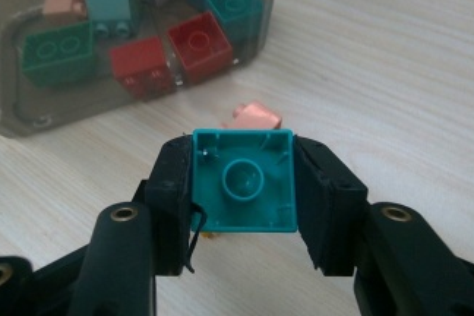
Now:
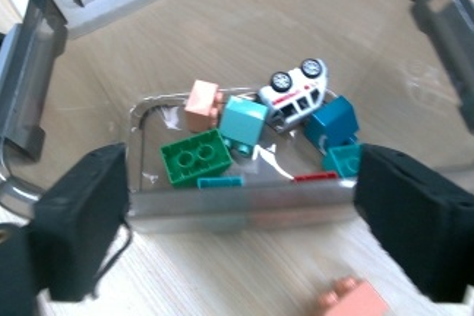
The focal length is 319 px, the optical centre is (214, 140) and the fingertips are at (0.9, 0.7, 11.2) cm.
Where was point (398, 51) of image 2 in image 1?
out of view
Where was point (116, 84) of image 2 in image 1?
out of view
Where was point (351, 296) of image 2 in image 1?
[238, 117]
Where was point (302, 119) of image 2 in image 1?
out of view
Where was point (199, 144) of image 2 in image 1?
[64, 38]
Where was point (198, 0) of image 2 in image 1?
out of view
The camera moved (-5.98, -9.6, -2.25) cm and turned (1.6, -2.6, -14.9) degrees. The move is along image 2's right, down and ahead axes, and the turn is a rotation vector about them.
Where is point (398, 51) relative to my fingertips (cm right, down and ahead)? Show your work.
In image 1: out of view, so can't triangulate
Estimated depth ≈ 21.3 cm
Right of the camera = (x − centre x) × depth / focal length = (398 − 214) × 21.3 / 319 = 12.3 cm
Down from the camera = (y − centre y) × depth / focal length = (51 − 140) × 21.3 / 319 = -5.9 cm
Offset = (right, down, depth) − fingertips = (12.3, -5.9, 21.3) − (0.9, 0.7, 11.2) = (11.4, -6.6, 10.1) cm
Between the fingers? no
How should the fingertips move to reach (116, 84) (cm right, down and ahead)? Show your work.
In image 1: out of view, so can't triangulate
Estimated depth ≈ 28.5 cm
Right of the camera = (x − centre x) × depth / focal length = (116 − 214) × 28.5 / 319 = -8.8 cm
Down from the camera = (y − centre y) × depth / focal length = (84 − 140) × 28.5 / 319 = -5.0 cm
Offset = (right, down, depth) − fingertips = (-8.8, -5.0, 28.5) − (0.9, 0.7, 11.2) = (-9.7, -5.7, 17.3) cm
Between the fingers? no
